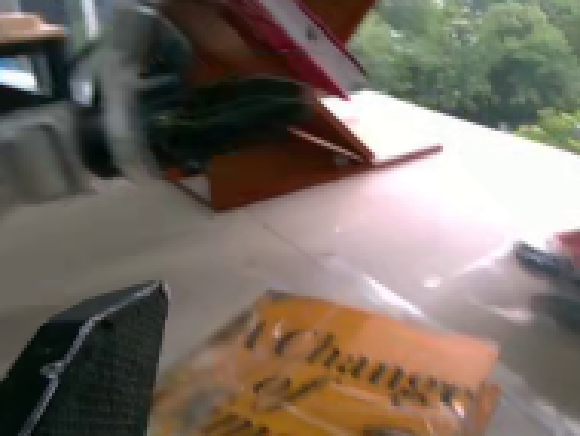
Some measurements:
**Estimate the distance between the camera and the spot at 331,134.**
66.9 centimetres

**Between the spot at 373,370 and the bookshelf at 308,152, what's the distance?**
41.9 centimetres

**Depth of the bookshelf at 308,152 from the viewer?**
70.9 centimetres

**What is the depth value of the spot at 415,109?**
87.1 centimetres

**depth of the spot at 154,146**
38.2 centimetres

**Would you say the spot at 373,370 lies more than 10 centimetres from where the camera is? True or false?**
True

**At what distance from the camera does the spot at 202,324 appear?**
40.1 centimetres

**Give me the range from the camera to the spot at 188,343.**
38.0 centimetres

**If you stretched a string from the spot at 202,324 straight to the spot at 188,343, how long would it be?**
2.3 centimetres

